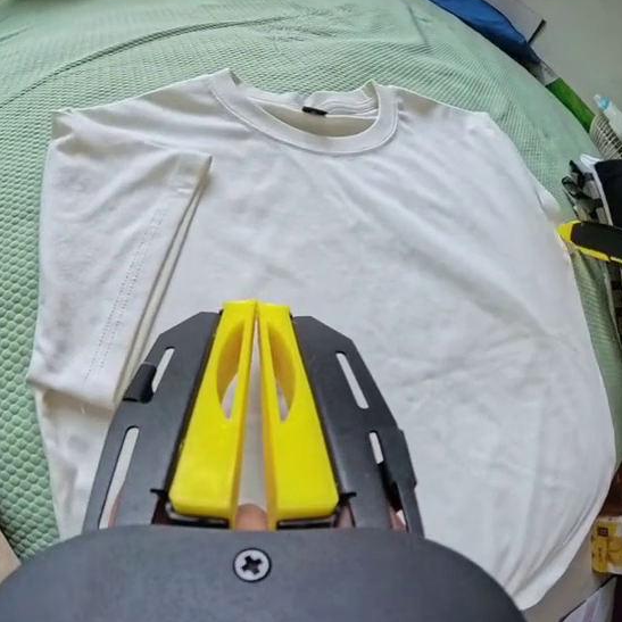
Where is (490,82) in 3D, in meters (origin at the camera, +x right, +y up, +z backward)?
(0.368, 0.439, -0.488)

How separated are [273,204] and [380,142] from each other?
0.475 feet

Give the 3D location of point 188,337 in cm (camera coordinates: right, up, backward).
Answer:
(-4.0, -0.8, -9.9)

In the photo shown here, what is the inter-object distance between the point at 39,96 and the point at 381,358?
422 millimetres

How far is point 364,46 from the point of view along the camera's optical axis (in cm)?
38.7

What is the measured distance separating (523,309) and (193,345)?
0.963 ft

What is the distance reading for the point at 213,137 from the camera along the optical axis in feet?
0.782

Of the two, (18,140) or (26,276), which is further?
(18,140)

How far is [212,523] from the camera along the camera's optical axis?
5.8cm

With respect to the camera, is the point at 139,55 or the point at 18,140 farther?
the point at 139,55

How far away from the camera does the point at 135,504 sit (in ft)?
0.175

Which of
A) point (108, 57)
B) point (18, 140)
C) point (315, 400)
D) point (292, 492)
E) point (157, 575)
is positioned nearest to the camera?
point (157, 575)

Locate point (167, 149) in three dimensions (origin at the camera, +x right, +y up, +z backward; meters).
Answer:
(-0.109, 0.130, -0.219)

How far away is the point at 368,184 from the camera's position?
0.268m

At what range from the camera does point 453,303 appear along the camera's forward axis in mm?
251

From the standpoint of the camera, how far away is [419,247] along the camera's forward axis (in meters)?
0.260

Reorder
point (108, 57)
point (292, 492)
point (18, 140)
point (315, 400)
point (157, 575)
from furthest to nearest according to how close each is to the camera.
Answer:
point (108, 57) → point (18, 140) → point (315, 400) → point (292, 492) → point (157, 575)

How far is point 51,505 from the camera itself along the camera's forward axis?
0.126 m

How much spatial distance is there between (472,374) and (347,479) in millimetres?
206

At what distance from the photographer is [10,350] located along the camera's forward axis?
14.2 cm

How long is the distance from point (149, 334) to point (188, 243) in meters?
0.068

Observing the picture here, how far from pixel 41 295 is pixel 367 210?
0.249 metres

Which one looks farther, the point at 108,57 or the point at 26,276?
the point at 108,57
